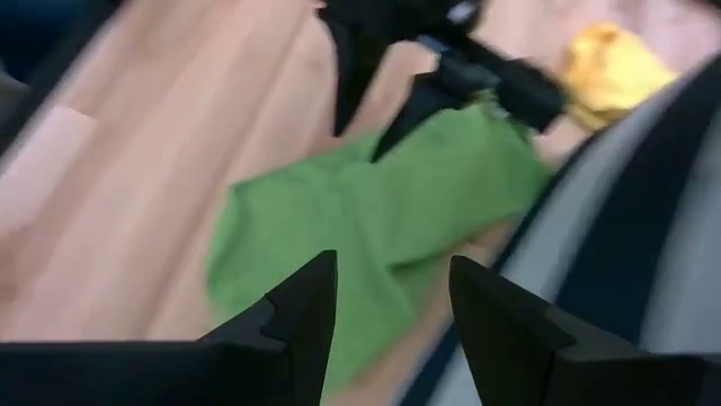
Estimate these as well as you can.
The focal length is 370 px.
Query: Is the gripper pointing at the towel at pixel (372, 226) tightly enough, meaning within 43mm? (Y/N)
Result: N.
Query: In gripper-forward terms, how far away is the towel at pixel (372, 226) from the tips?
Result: 0.195m.
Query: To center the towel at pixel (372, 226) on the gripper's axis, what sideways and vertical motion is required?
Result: 0.001m to the left / 0.073m down.
